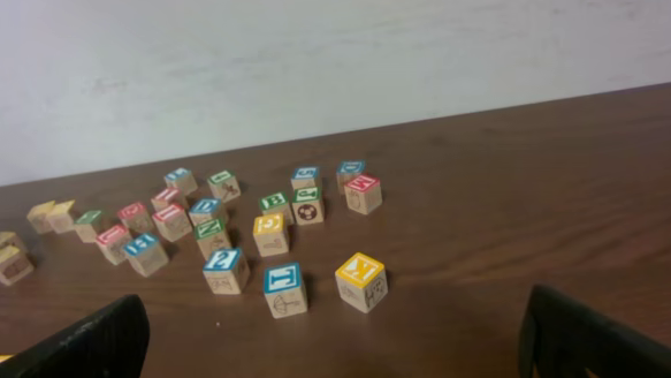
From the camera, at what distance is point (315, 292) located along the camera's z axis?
0.327m

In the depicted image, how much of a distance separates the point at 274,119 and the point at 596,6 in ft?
1.598

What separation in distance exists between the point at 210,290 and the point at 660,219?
0.409 metres

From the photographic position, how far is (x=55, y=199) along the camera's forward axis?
60.1 centimetres

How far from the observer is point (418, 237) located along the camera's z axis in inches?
14.30

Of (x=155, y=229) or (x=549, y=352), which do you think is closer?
(x=549, y=352)

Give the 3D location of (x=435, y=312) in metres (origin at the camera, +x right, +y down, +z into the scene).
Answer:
(0.077, 0.095, 0.287)

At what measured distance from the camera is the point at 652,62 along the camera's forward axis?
0.551 metres

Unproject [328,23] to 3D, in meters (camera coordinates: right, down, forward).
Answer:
(-0.010, -0.236, 0.532)

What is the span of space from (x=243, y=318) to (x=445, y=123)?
416 millimetres

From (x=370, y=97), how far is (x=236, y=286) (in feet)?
1.220

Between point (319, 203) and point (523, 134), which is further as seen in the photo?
point (523, 134)

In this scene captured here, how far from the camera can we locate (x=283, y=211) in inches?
15.96

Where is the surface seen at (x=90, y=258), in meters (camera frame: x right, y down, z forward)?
(-0.292, 0.083, 0.435)

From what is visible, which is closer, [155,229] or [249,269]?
[249,269]

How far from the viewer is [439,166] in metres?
0.472

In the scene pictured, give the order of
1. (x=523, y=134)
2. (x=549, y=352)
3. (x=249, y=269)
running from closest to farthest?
1. (x=549, y=352)
2. (x=249, y=269)
3. (x=523, y=134)

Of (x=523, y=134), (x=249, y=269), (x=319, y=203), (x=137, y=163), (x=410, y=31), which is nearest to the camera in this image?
(x=249, y=269)

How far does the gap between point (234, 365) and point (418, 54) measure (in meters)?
0.473

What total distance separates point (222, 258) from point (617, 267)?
327 mm

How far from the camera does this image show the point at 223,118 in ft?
2.003

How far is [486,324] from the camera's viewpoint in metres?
0.270

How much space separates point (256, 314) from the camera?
1.042 ft
